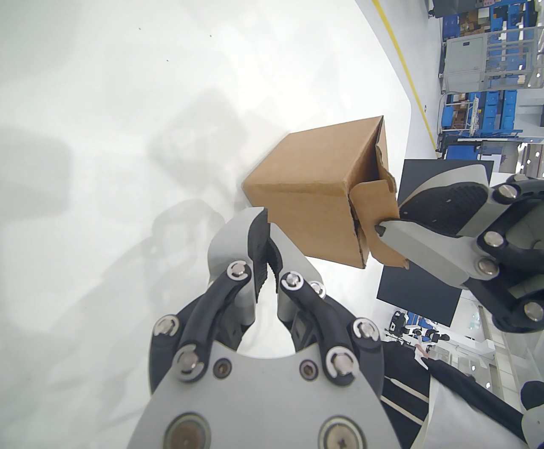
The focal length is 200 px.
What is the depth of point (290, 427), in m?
0.05
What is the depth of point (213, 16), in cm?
12.5
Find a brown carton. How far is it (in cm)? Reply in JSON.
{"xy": [325, 184], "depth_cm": 11.7}
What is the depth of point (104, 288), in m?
0.11
